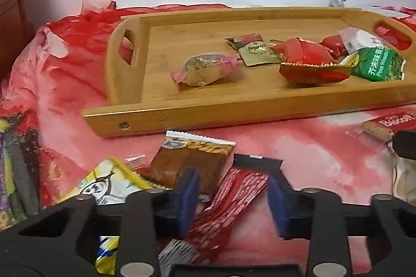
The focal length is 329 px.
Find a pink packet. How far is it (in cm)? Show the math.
Position in the image: (204, 70)
Edges: (173, 78), (237, 59)
Span in the image = √((237 - 173)² + (78 - 59)²) = 67 px
Actual span ≈ 6.3 cm
Depth = focal length · actual span / span in the image = 329 · 6.3 / 67 = 30.9 cm
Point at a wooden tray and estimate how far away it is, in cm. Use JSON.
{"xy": [260, 118], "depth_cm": 26.3}
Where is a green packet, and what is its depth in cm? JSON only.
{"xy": [376, 63], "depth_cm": 31.1}
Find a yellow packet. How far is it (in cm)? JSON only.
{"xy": [105, 184], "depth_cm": 18.5}
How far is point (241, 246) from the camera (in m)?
0.172
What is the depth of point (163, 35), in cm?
41.7
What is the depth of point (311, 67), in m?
0.270
